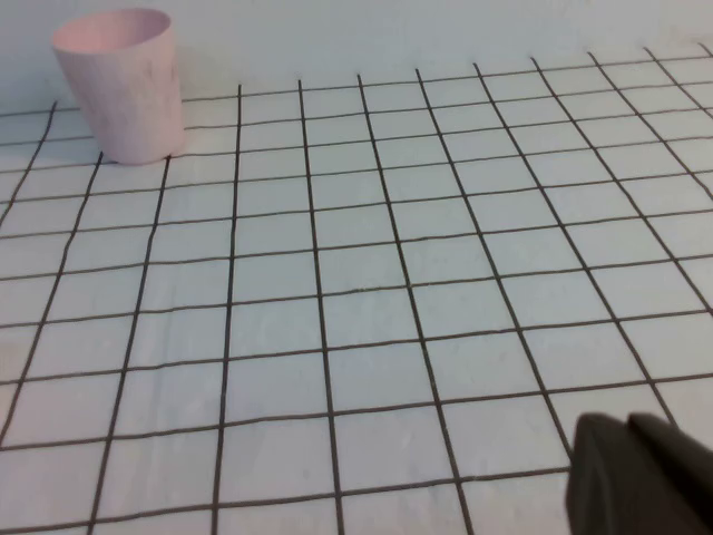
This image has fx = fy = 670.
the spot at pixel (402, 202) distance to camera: 42.3 cm
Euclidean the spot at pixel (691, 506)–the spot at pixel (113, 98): 44.2 cm
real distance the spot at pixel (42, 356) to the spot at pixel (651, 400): 28.6 cm
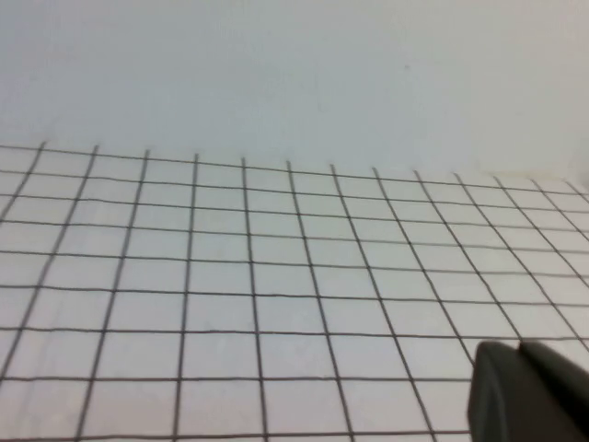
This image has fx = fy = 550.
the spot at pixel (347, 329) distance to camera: 39.3 cm
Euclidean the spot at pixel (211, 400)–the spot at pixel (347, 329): 11.6 cm
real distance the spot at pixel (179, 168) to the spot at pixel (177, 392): 26.8 cm
